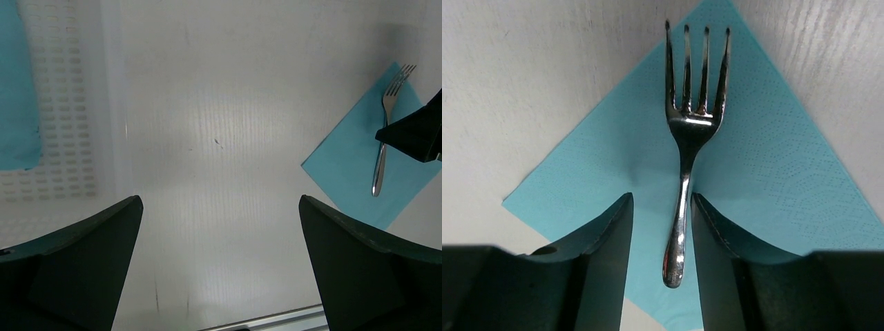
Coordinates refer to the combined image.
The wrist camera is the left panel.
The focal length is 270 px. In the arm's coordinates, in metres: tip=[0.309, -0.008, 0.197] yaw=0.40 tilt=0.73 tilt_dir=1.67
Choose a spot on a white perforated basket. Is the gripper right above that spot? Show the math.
White perforated basket: pixel (69, 103)
Going straight down, the gripper lands at: (181, 155)
Error right in the image ~ -0.115 m
Error up in the image ~ 0.059 m
Image right, in the arm's axes = (cos(yaw), sin(yaw)) = (cos(0.40), sin(0.40)) = (0.921, 0.389)
Image up, in the arm's axes = (-sin(yaw), cos(yaw)) = (-0.389, 0.921)
Move = error right * image right + error up * image up = -0.115 * (0.921, 0.389) + 0.059 * (-0.389, 0.921) = (-0.129, 0.010) m
Target = tip + move = (0.309, -0.008) + (-0.129, 0.010) = (0.180, 0.002) m
Length of the move = sqrt((-0.129)**2 + 0.010**2) = 0.129 m
Lined up (within 0.02 m)? 0.129 >= 0.02, so no
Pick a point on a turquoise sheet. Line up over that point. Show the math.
Turquoise sheet: pixel (17, 90)
Going straight down, the gripper lands at: (181, 155)
Error right in the image ~ -0.148 m
Error up in the image ~ 0.070 m
Image right, in the arm's axes = (cos(yaw), sin(yaw)) = (cos(0.40), sin(0.40)) = (0.921, 0.389)
Image up, in the arm's axes = (-sin(yaw), cos(yaw)) = (-0.389, 0.921)
Move = error right * image right + error up * image up = -0.148 * (0.921, 0.389) + 0.070 * (-0.389, 0.921) = (-0.164, 0.007) m
Target = tip + move = (0.309, -0.008) + (-0.164, 0.007) = (0.145, -0.001) m
Length of the move = sqrt((-0.164)**2 + 0.007**2) = 0.164 m
Lined up already (within 0.02 m)? 0.164 >= 0.02, so no
